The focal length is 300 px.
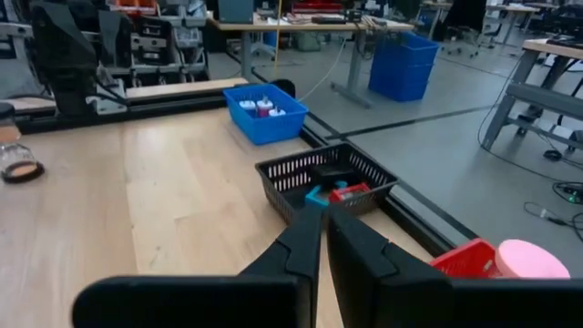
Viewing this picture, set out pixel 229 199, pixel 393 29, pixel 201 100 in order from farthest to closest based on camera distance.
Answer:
pixel 393 29 → pixel 201 100 → pixel 229 199

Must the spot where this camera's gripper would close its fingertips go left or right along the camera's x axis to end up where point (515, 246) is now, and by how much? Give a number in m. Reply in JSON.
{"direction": "right", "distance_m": 0.160}

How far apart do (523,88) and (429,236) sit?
89.86 inches

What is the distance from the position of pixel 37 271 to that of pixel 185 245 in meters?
0.140

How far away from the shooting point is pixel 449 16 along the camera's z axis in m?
4.845

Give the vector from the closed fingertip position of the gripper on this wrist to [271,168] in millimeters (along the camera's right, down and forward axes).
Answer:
(-39, -14, 286)

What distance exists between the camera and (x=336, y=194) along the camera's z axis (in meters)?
0.373

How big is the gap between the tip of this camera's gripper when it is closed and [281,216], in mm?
268

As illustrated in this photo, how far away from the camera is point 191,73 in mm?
2090

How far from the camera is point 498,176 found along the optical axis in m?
2.031

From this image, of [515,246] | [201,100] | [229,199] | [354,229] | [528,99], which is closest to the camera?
[354,229]

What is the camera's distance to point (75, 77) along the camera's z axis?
499 mm

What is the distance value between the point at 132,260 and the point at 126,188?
0.133m

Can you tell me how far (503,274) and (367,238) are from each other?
19.9 cm

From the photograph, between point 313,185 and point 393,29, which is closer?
point 313,185

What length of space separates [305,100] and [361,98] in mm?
554

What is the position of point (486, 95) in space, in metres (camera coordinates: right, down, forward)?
(2.272, -0.813, 3.431)

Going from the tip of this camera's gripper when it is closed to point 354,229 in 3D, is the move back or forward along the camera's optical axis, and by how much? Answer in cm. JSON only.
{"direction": "back", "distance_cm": 2.7}

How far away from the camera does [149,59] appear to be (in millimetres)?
369

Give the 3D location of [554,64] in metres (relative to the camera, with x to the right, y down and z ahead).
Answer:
(1.978, -0.760, 2.213)

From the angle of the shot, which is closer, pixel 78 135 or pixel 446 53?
pixel 78 135

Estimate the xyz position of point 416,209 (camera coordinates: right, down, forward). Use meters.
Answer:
(0.709, 0.255, 1.687)

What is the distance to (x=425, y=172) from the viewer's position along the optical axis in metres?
2.025

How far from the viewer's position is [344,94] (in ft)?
10.261

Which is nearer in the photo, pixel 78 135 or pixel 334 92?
pixel 78 135

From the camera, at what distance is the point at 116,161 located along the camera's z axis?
0.455 m

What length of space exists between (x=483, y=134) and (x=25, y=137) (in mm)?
2966
